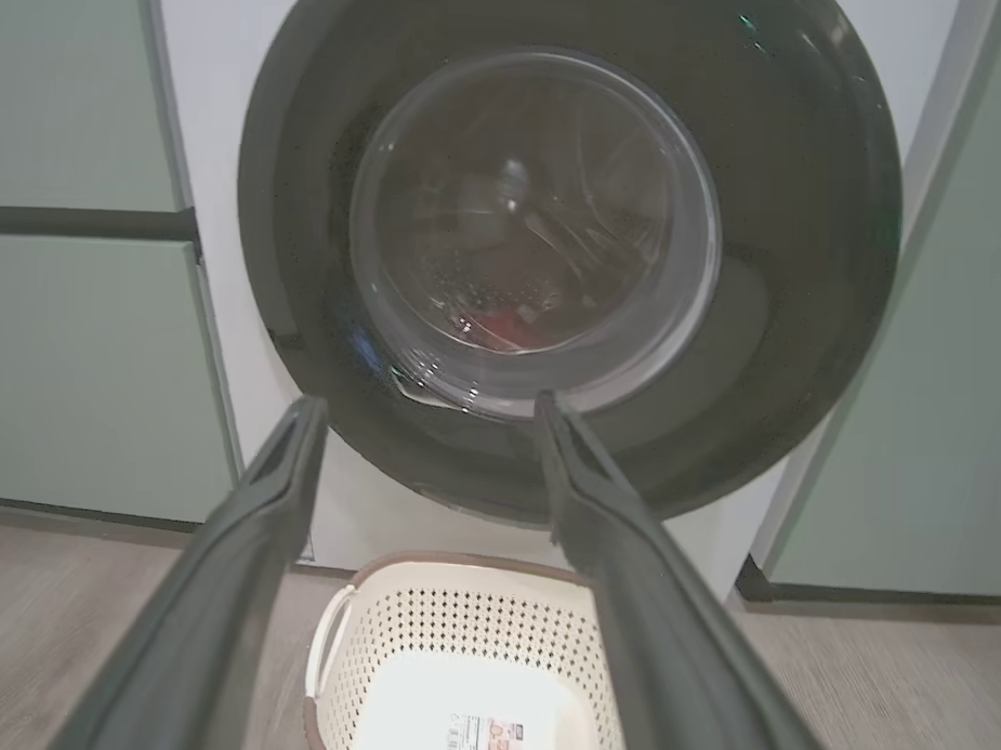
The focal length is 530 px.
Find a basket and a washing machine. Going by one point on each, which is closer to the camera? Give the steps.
Basket: at (455, 656), depth ≈ 61.0 cm
Washing machine: at (547, 169), depth ≈ 45.3 cm
Comparison: 45.3 < 61.0
Answer: washing machine
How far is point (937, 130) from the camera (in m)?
0.386
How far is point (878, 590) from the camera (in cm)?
62.2
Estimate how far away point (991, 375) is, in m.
0.473
